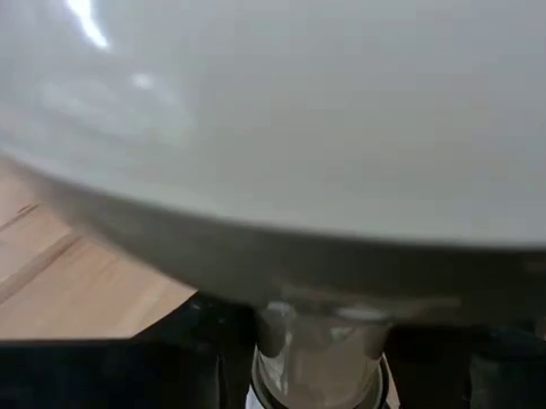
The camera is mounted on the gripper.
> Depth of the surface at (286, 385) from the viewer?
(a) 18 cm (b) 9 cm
b
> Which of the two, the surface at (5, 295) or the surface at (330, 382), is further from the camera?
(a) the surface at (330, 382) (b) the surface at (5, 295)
b
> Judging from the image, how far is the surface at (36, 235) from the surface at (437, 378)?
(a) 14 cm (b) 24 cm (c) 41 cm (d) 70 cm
b
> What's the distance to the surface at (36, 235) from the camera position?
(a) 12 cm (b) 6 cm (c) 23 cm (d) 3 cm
c
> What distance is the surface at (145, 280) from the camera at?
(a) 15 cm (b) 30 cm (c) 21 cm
c
